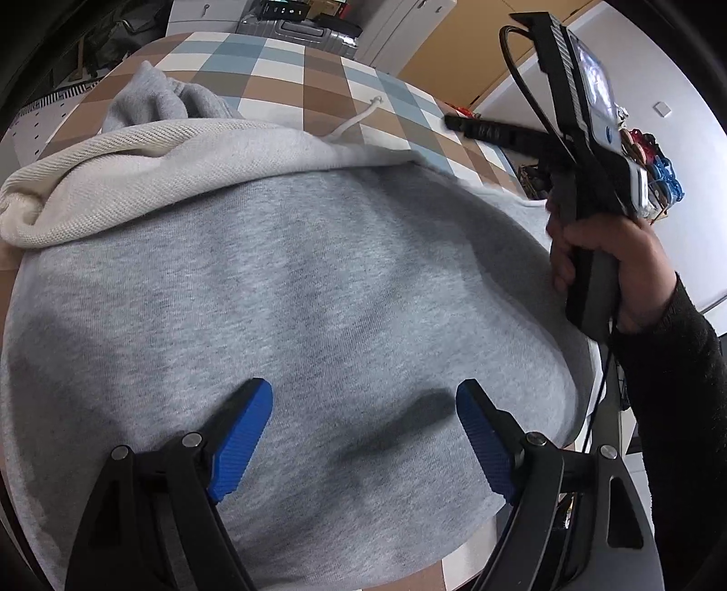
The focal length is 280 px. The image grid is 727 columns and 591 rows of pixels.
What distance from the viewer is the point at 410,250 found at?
0.150 meters

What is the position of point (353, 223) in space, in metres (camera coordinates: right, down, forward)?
(-0.006, -0.045, 0.139)

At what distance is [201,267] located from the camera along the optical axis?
99 mm

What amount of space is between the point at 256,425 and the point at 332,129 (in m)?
0.204

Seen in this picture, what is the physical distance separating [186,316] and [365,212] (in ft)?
0.341

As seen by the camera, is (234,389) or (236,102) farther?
(236,102)

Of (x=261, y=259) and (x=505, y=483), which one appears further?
(x=261, y=259)

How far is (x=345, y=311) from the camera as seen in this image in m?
0.122

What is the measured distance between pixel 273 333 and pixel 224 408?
0.117 ft

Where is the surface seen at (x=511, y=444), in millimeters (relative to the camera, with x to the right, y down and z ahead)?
(43, 39, 68)

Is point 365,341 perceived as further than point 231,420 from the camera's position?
Yes

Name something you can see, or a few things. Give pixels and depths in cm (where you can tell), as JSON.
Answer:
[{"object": "grey suitcase", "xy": [299, 30]}, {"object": "large grey hoodie", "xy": [296, 291], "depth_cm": 11.6}, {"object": "white drawstring", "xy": [354, 120]}, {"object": "cluttered shelf", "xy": [654, 150]}]

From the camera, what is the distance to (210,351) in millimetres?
93

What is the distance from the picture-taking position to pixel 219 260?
4.07 inches

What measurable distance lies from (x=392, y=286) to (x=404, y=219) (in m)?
0.047

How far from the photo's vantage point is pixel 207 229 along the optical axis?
4.09 inches

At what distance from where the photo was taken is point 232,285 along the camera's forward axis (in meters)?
0.104

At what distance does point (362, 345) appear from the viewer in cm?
12.0
